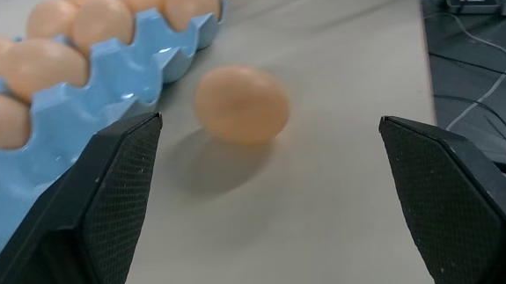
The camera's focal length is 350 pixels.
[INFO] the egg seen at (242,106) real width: 1.9 inches
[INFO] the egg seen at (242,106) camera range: 6.6 inches
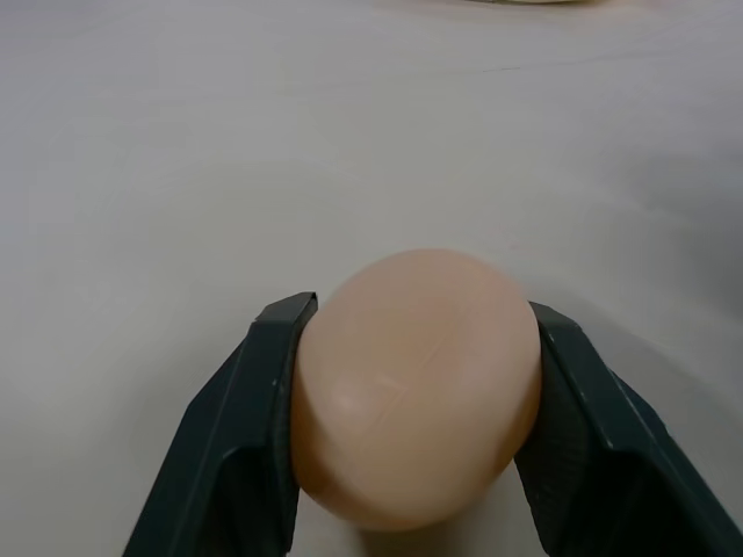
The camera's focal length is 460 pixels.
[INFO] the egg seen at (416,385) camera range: 2.5 inches
